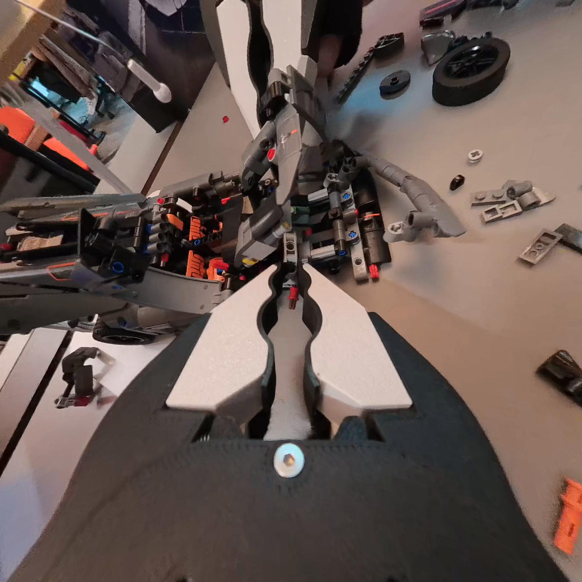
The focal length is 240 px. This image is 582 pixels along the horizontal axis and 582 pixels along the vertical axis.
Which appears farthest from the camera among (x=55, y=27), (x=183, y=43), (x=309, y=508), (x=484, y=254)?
(x=183, y=43)

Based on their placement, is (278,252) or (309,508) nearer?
(309,508)

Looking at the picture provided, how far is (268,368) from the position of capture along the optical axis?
73 mm

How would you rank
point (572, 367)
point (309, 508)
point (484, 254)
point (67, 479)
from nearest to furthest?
1. point (309, 508)
2. point (572, 367)
3. point (484, 254)
4. point (67, 479)

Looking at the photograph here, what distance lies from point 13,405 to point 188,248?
1.143ft

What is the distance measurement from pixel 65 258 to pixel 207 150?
0.222 metres

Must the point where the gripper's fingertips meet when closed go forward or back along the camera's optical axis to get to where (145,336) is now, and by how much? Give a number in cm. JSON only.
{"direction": "forward", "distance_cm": 6.0}

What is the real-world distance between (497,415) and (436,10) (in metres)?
0.315

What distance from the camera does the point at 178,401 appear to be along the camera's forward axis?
6.4cm

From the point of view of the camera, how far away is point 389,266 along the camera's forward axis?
0.157 metres

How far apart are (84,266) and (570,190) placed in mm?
238

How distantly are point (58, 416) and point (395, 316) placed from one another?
1.128ft

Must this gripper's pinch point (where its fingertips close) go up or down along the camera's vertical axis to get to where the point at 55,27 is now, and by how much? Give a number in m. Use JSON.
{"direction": "up", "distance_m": 0.280}

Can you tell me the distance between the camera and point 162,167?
346mm

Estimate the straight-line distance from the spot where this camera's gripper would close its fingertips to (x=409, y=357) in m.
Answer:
0.092

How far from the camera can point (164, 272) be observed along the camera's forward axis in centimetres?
13.8

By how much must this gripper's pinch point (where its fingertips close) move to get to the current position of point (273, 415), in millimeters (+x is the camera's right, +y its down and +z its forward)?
(-11, 95, 5)

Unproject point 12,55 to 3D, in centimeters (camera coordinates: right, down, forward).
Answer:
(-15.8, -13.3, 13.8)

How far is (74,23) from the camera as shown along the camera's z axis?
27.4cm

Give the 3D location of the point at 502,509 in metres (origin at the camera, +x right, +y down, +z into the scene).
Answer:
(0.040, 0.041, 0.046)

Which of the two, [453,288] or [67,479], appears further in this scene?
[67,479]

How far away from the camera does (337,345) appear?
8.0 centimetres

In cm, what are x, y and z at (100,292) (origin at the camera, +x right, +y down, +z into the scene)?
(-9.3, 0.1, 12.0)

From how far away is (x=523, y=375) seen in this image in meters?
0.113

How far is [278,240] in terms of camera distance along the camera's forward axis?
13.4 cm

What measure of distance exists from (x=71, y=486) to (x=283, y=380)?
121 millimetres

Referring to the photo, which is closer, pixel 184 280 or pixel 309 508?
pixel 309 508
